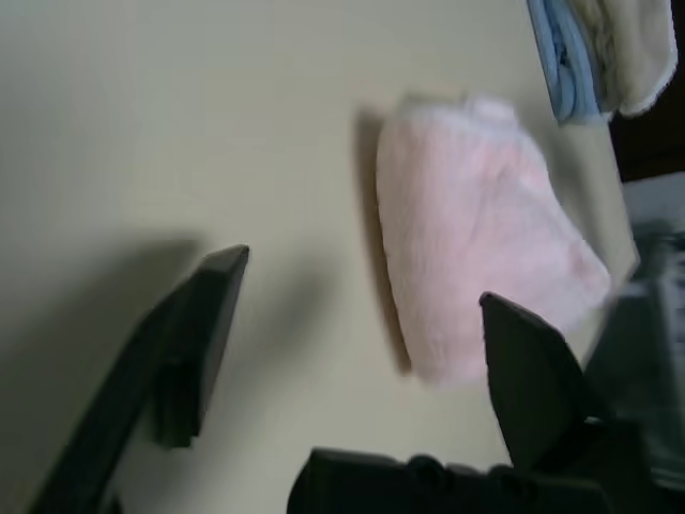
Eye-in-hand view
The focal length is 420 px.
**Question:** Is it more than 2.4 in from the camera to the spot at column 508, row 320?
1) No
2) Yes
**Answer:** 2)

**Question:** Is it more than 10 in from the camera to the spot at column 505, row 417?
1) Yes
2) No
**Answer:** 2)

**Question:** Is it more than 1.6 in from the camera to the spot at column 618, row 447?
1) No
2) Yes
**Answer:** 2)

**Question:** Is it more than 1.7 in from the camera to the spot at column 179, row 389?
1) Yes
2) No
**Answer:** 1)

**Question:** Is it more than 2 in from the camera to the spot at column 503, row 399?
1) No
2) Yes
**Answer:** 2)

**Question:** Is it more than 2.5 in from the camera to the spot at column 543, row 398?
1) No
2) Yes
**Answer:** 2)

